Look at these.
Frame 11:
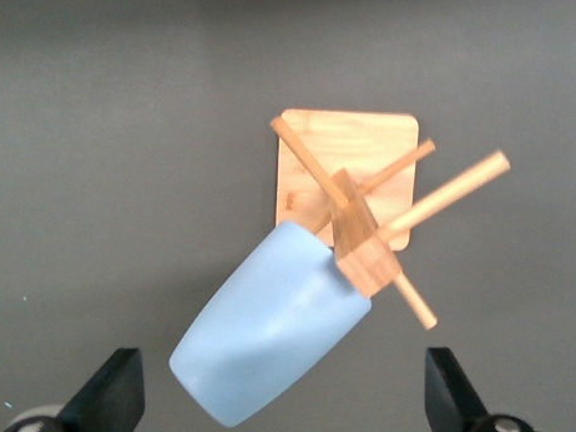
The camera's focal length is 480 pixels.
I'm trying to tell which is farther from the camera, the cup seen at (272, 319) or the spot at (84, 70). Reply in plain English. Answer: The spot at (84, 70) is farther.
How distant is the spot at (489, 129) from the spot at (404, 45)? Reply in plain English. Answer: approx 14.0 centimeters
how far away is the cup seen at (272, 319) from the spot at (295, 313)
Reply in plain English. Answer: 1.3 centimeters
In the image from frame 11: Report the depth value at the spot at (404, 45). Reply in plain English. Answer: 54.3 centimeters from the camera.
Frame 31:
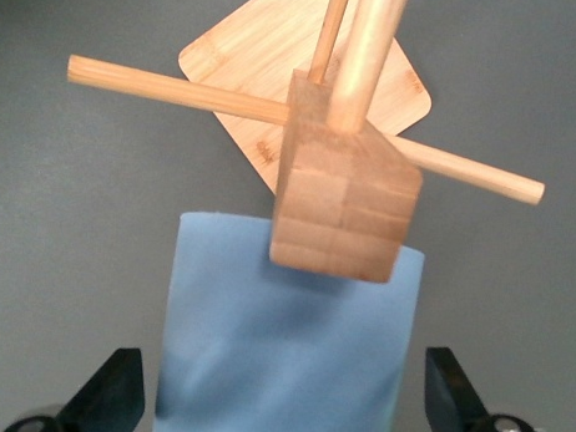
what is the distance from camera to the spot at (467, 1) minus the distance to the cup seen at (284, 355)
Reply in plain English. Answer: Close to 25.9 centimeters.
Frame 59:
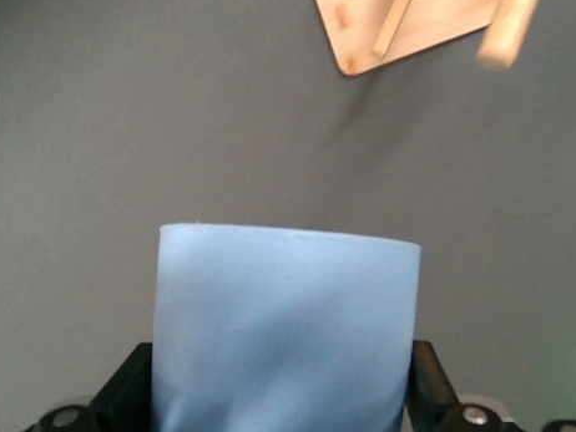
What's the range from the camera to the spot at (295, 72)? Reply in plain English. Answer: It's about 45.2 centimeters away.
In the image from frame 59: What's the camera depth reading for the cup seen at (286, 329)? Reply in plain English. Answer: 11.3 centimeters.
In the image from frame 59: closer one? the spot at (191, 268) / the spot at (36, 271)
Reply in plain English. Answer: Should be the spot at (191, 268).
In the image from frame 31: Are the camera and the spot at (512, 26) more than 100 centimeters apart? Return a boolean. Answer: False
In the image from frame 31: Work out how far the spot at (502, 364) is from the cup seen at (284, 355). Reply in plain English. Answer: Around 44.9 centimeters.
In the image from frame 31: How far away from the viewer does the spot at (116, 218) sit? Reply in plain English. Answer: 45.4 centimeters or so.
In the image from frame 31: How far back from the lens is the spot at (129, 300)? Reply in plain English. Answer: Depth: 48.1 centimeters.
